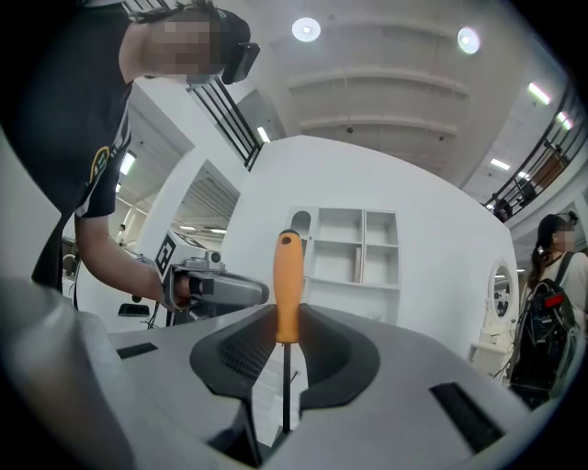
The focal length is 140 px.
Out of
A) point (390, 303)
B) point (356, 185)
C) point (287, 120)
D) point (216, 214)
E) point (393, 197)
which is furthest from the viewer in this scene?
point (287, 120)

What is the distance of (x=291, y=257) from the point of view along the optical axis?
11.8cm

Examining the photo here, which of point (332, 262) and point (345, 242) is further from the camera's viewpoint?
point (332, 262)

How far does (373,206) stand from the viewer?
1.316 m

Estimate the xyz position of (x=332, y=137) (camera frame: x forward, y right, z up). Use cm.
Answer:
(372.5, 123.0, 310.4)

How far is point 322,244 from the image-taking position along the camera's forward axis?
123.4 centimetres

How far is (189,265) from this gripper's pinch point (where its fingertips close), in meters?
0.165

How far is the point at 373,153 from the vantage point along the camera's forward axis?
5.219 ft

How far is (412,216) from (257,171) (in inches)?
87.12

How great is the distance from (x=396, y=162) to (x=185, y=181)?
2.536m

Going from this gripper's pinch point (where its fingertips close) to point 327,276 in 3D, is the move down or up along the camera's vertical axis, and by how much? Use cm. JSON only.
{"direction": "down", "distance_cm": 32.7}

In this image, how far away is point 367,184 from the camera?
4.707 feet

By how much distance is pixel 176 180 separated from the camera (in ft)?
3.660

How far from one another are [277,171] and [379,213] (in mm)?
1545

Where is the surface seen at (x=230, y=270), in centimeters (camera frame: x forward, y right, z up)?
(156.5, -75.4, -41.1)

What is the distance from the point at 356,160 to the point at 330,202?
0.784 metres

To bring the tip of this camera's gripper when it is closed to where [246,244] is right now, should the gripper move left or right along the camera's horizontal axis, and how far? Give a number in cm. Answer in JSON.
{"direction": "left", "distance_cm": 55.0}

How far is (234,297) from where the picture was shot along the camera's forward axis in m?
0.149

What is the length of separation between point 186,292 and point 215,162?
6.238 ft

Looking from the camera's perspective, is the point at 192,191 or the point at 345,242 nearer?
the point at 345,242

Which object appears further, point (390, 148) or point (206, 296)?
point (390, 148)

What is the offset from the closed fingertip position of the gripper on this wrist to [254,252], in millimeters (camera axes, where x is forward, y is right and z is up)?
(1441, -436, -138)

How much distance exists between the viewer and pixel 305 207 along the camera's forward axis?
129.2cm

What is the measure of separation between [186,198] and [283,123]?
361.2cm

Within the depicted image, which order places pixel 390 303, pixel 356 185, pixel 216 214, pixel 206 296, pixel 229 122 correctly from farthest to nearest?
pixel 216 214, pixel 229 122, pixel 356 185, pixel 390 303, pixel 206 296

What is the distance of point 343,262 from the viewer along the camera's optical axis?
4.114 feet

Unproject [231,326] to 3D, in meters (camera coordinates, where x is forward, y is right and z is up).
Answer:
(0.066, -0.034, -0.050)
